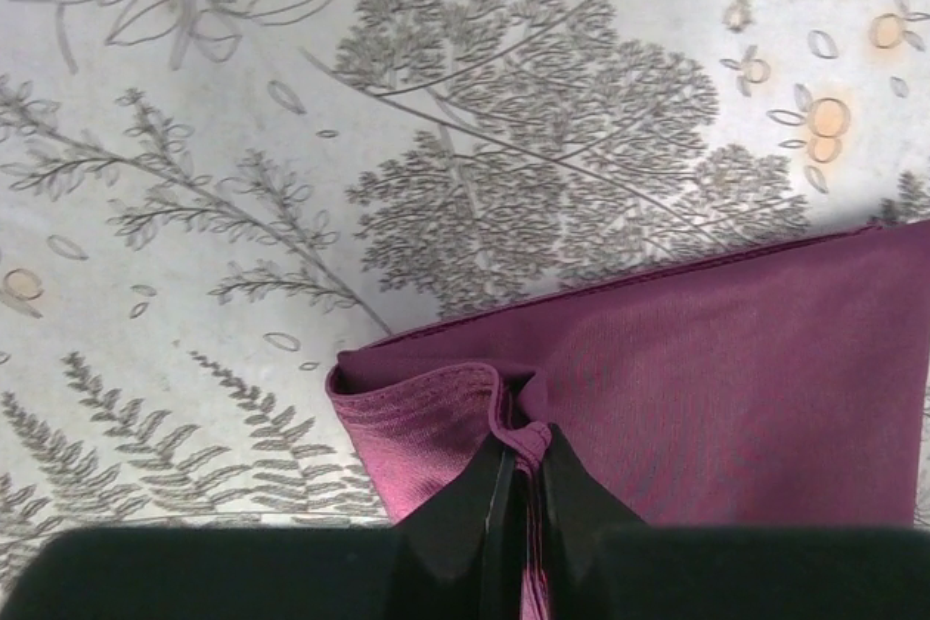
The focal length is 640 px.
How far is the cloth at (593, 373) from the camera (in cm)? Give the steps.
Real size ~ 17.7 cm
Edge pixels: (332, 373), (924, 373)
Size in the image = 924 - 332 = 592 px
Depth = focal length * real size / size in the image = 640 * 17.7 / 592 = 19.1 cm
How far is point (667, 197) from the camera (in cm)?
16.6
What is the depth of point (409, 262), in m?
0.161
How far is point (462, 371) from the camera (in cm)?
15.6
